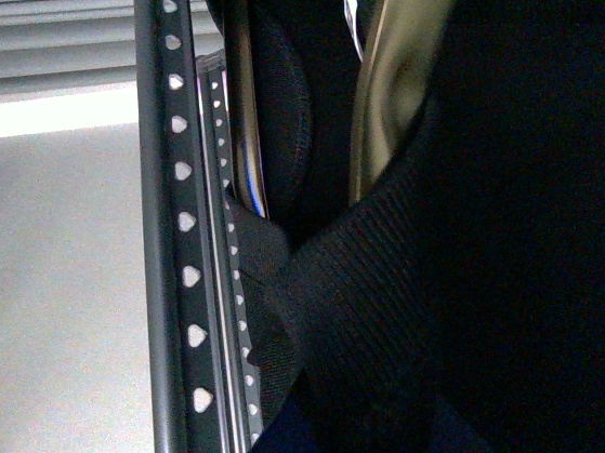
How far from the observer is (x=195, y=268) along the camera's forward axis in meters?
0.414

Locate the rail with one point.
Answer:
(179,238)

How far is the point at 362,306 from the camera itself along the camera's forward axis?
6.8cm

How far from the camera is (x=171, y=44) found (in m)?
0.484

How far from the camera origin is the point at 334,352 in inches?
2.75

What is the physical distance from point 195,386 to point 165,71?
1.082 feet

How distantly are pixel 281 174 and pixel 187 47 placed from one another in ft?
1.338

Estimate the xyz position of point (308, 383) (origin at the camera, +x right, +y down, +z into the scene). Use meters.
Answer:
(0.001, 0.025, 0.068)

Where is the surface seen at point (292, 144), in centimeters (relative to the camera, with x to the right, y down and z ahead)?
(-0.3, -2.7, 14.0)

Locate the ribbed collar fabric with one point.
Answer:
(379,292)

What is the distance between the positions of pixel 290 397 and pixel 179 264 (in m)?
0.363

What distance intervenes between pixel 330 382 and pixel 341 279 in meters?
0.016

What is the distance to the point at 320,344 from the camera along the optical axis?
2.74 inches

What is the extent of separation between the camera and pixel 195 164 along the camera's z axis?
1.478 ft

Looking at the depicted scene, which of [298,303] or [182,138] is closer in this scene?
[298,303]

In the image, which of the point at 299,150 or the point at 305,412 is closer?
the point at 305,412

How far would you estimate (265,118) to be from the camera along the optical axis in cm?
14.6

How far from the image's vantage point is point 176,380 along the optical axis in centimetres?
36.1

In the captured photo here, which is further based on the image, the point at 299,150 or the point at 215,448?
the point at 215,448
